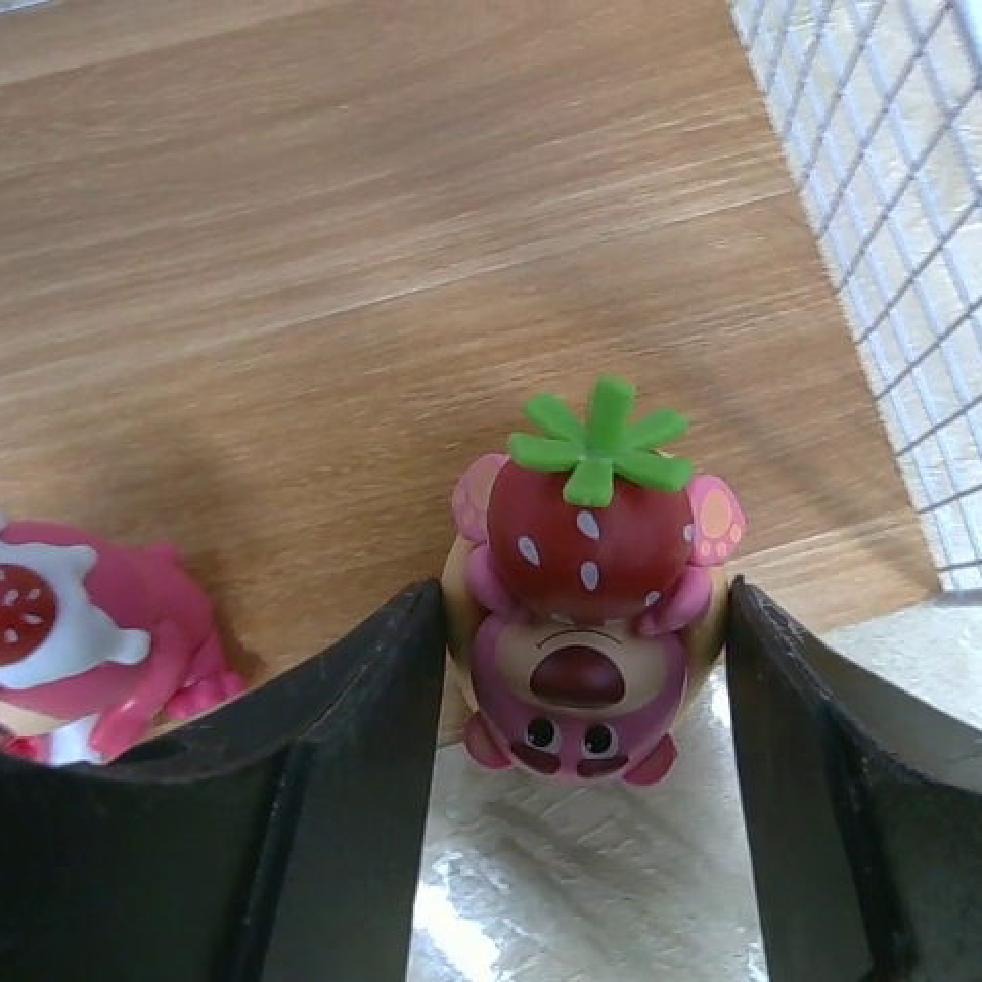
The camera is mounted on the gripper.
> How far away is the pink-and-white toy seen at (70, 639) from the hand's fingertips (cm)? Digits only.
8.1
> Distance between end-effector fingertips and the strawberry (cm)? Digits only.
3.8
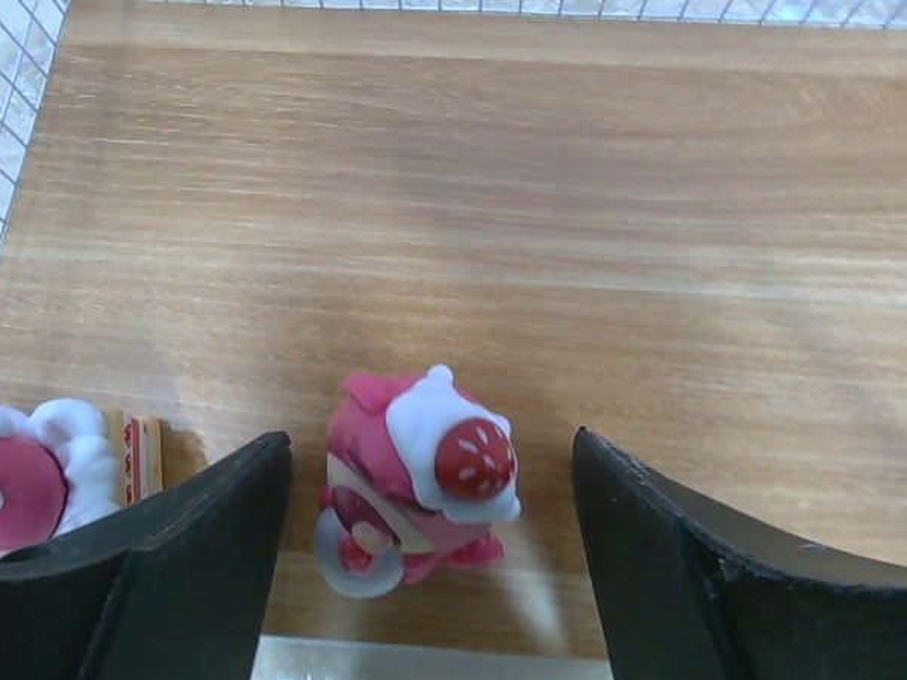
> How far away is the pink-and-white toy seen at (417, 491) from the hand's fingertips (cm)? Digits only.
5.4
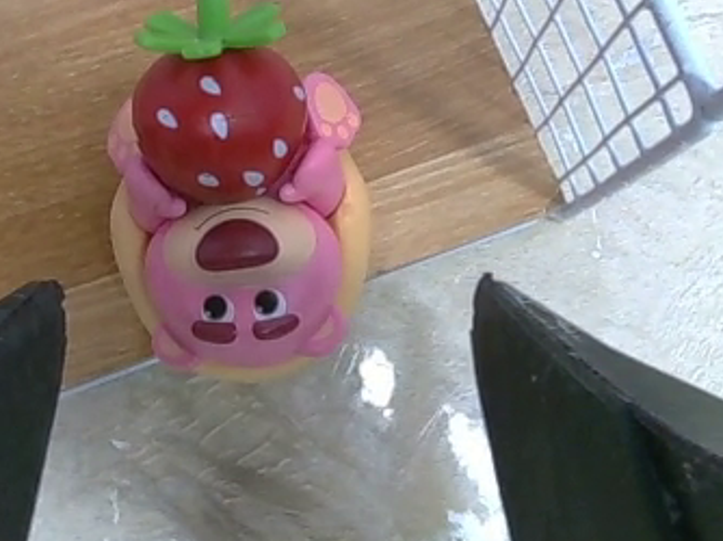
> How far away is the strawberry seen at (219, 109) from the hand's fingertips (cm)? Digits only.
3.6
